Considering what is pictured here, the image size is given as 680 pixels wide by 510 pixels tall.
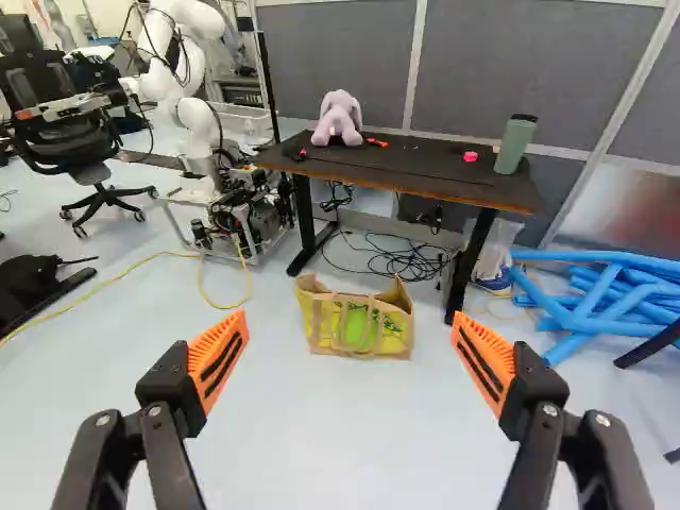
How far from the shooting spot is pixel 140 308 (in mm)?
1294

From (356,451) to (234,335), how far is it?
0.896m

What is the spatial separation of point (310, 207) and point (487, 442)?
128.1 centimetres

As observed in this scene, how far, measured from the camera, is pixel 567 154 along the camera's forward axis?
115.8 centimetres

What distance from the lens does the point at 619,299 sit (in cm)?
114.0

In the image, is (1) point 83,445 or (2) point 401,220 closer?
(1) point 83,445

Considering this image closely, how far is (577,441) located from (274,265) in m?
1.553

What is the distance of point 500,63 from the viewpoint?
1.066 metres

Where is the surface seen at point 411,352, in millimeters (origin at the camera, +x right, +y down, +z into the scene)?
(273, 378, 1107)

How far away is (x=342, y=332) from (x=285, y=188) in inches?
38.38

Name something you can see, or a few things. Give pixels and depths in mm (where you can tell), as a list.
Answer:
- purple plush toy [338,119]: 1160 mm
- yellow bag [383,333]: 1036 mm
- green tumbler [515,147]: 886 mm
- yellow cable [84,299]
- floor [351,436]: 872 mm

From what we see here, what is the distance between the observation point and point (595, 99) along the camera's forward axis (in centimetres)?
101.5

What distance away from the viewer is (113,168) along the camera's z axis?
2709 mm

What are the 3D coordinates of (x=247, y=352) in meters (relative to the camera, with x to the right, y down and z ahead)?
(-0.445, 0.379, 1.111)

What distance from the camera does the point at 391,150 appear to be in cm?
115.3

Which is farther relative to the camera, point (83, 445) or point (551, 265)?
point (551, 265)

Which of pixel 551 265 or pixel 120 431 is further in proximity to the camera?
pixel 551 265

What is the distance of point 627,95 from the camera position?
965 millimetres
